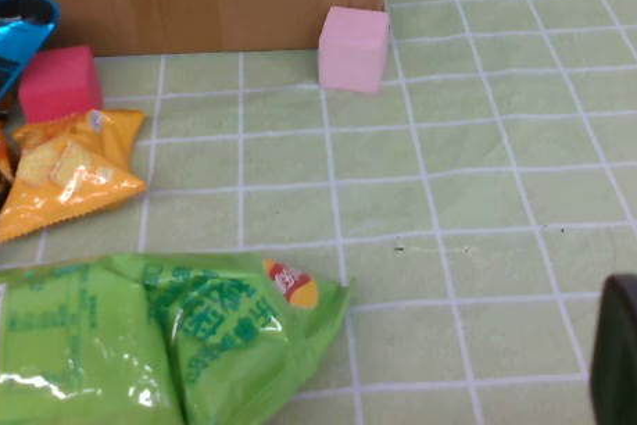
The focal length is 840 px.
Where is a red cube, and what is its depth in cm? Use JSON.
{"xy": [61, 84], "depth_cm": 46.6}
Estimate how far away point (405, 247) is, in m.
0.43
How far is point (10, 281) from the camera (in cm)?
30.9
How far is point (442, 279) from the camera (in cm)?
41.2
